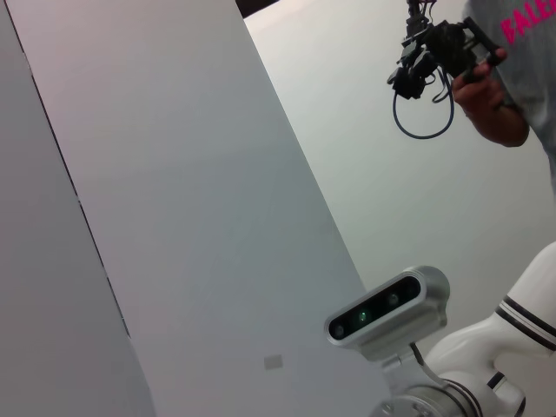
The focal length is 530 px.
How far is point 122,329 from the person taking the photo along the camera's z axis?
90.7 centimetres

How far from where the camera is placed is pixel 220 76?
3.259ft

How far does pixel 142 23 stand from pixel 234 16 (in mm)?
176

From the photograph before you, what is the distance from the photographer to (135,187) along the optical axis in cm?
96.1

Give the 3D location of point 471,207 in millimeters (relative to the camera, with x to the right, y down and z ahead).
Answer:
(794, -15, 2128)

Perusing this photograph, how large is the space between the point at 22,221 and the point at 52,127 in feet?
0.776

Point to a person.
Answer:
(513, 78)

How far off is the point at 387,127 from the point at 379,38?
1.260ft

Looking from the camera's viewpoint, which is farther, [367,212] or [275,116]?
[367,212]

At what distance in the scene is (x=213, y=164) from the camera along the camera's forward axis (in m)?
0.968

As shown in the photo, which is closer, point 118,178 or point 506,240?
point 118,178

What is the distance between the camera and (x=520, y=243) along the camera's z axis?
6.787 feet

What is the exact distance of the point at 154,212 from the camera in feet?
3.130

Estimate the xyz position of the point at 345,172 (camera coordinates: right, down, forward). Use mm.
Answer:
(314, -166, 2272)

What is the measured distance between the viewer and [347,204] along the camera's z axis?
226.2cm

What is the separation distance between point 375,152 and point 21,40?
1536 millimetres

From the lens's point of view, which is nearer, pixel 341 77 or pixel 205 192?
pixel 205 192

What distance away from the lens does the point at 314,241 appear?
0.951 meters
